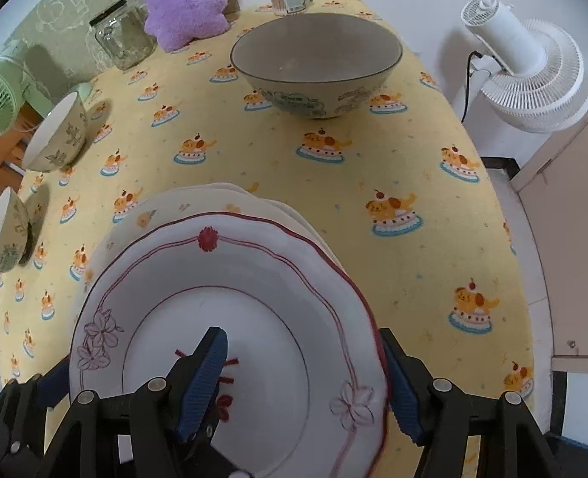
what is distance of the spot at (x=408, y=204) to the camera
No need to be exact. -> 0.17 m
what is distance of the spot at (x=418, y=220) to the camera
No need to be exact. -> 0.17 m
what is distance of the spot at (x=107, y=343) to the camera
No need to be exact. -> 0.12 m
